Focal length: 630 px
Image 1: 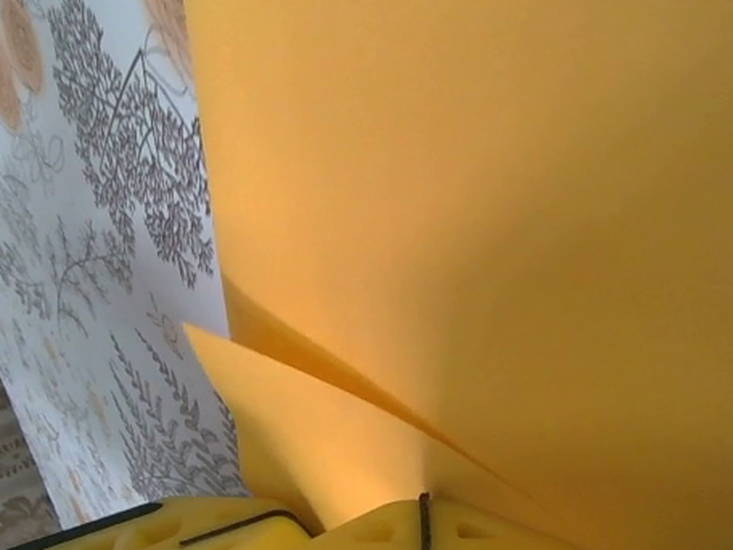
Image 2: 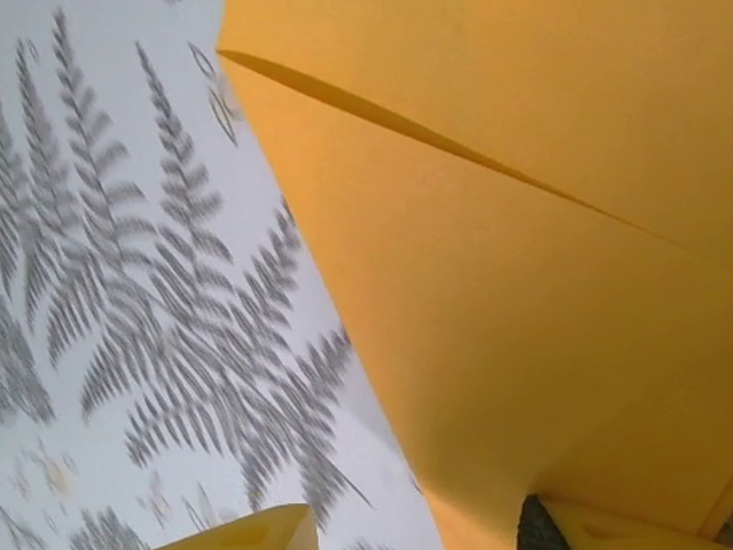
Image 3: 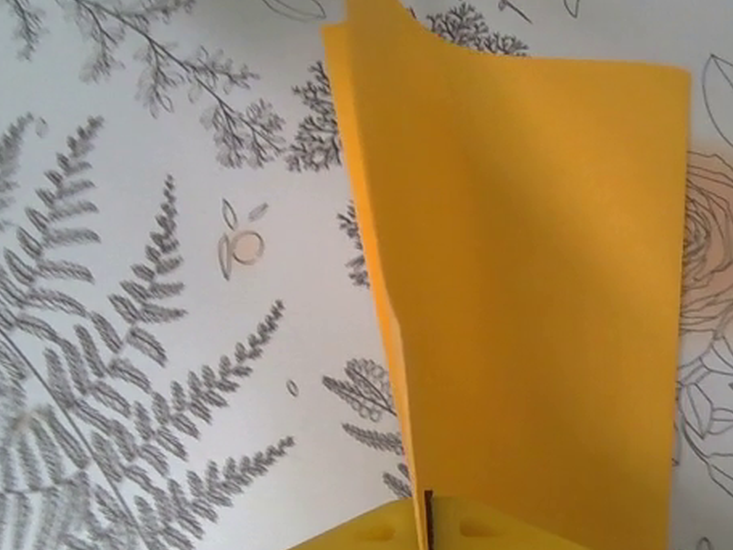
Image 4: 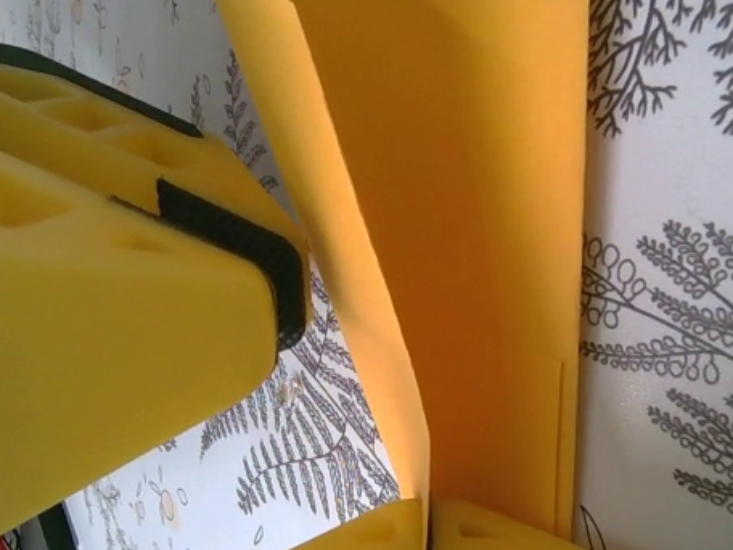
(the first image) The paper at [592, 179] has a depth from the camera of 2.2 inches.
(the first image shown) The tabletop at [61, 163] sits 7.3 inches from the camera.
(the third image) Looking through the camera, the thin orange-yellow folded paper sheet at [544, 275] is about 4.7 inches away.
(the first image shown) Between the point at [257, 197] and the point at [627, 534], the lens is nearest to the point at [627, 534].
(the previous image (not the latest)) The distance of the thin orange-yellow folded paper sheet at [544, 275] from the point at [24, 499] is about 4.4 inches.
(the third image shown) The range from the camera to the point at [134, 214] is 5.9 inches.
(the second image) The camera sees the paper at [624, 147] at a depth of 2.8 inches.
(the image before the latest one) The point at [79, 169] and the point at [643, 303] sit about 5.2 inches from each other.
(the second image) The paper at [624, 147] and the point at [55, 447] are 7.3 inches apart.
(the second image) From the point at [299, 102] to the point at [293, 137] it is 0.2 inches.
